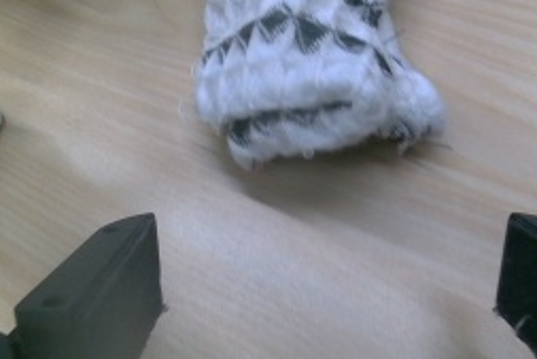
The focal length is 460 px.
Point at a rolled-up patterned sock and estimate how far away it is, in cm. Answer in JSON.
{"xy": [313, 54], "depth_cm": 12.4}
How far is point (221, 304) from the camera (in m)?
0.127
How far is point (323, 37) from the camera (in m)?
0.127
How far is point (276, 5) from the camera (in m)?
0.132
